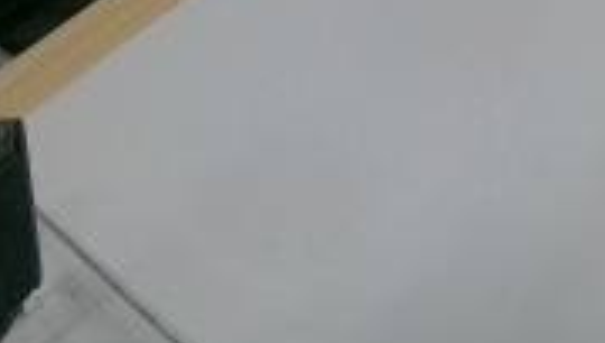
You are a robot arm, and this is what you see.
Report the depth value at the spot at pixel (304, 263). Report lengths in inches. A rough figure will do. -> 12 in
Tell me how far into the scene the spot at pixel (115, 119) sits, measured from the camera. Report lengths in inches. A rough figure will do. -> 16 in
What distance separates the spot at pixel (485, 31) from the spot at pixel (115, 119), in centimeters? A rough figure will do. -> 20 cm
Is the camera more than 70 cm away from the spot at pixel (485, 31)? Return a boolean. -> false
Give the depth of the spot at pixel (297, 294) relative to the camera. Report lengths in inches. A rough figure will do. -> 12 in
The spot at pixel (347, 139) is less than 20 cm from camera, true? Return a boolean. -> false
